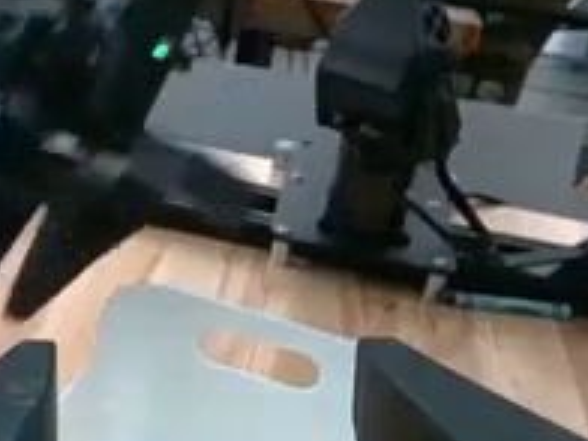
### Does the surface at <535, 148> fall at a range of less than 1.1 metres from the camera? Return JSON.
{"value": false}

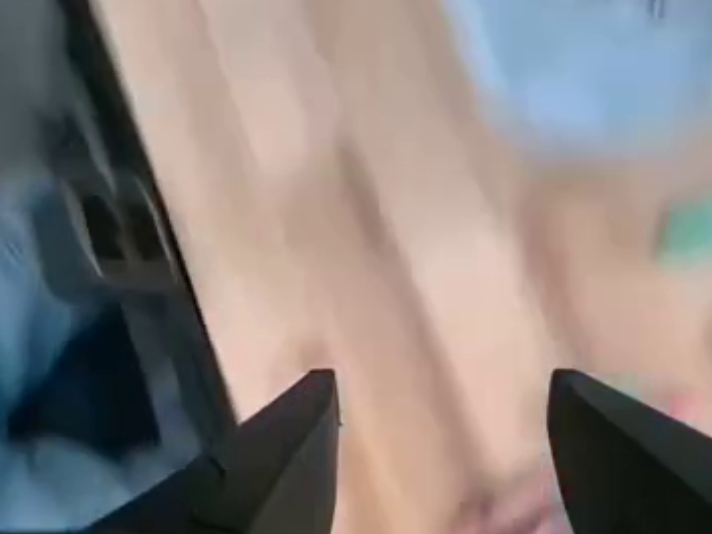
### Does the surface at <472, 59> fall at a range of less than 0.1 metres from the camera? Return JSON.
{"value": false}

